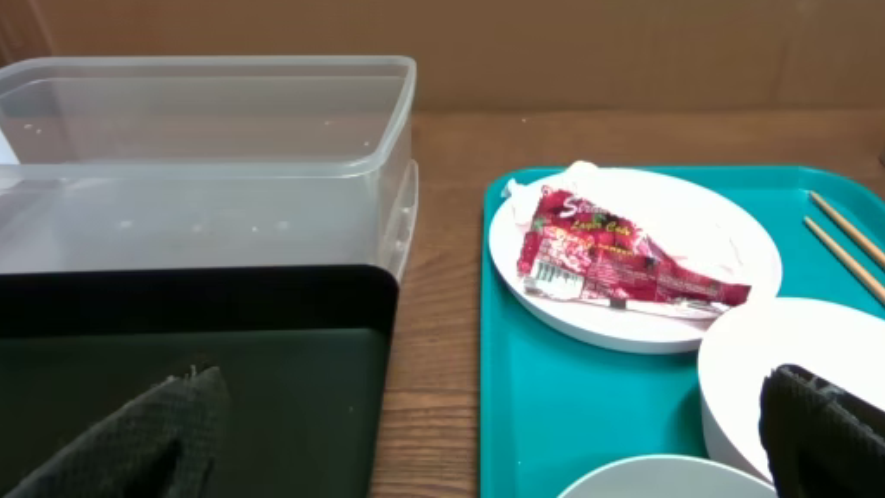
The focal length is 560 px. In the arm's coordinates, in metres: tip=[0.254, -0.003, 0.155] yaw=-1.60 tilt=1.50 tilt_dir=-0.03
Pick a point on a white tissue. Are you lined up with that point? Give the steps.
White tissue: pixel (585, 173)
Spot straight below the gripper: below the image
Offset right in the image ≈ 0.069 m
Offset up in the image ≈ 0.315 m
Image right, in the arm's axes = (cos(yaw), sin(yaw)) = (cos(-1.60), sin(-1.60)) = (-0.029, -1.000)
Image up, in the arm's axes = (-sin(yaw), cos(yaw)) = (1.000, -0.029)
Move = offset right · image right + offset up · image up = 0.069 · (-0.029, -1.000) + 0.315 · (1.000, -0.029) = (0.313, -0.078) m
Goal = tip + move = (0.254, -0.003) + (0.313, -0.078) = (0.567, -0.081) m
Length of the move = √(0.313² + (-0.078)²) = 0.323 m
Lined up (within 0.02 m)? 0.323 ≥ 0.02, so no
